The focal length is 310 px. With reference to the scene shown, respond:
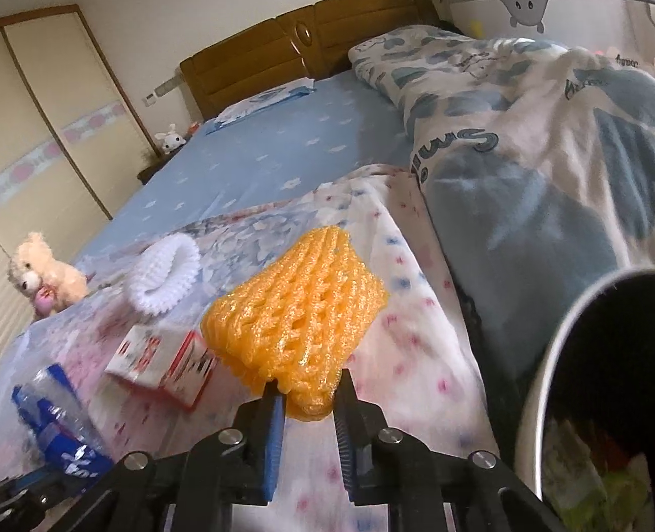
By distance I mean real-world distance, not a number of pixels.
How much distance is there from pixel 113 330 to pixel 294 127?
2.968 feet

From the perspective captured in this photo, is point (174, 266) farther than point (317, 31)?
No

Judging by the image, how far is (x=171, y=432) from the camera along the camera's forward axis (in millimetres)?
164

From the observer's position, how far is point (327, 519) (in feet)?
0.338

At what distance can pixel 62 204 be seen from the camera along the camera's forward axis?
1.331 meters

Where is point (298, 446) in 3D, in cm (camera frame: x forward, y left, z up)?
(13.5, 1.3, -8.9)

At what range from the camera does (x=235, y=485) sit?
0.055 m

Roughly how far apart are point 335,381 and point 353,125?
2.714ft

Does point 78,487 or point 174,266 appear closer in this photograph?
point 78,487

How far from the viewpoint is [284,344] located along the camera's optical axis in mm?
96

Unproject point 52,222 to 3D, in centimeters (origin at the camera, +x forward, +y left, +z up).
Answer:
(124.7, 153.6, 29.7)

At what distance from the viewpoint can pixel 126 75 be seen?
5.825 ft

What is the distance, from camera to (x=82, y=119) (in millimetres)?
1483

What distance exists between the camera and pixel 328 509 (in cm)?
10.7

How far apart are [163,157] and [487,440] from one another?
7.765 ft

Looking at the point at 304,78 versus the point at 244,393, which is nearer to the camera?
the point at 244,393

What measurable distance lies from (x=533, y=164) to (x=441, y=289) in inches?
5.50

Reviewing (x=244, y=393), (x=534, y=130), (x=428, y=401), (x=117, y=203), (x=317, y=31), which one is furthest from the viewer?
(x=117, y=203)

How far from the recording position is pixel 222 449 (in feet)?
0.203

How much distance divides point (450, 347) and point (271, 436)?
11.2 cm

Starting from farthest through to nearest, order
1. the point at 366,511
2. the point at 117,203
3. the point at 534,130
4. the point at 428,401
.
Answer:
the point at 117,203 > the point at 534,130 > the point at 428,401 > the point at 366,511

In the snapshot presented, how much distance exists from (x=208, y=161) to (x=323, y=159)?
2.017 feet

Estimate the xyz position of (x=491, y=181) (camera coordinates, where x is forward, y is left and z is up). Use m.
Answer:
(0.227, -0.135, 0.072)
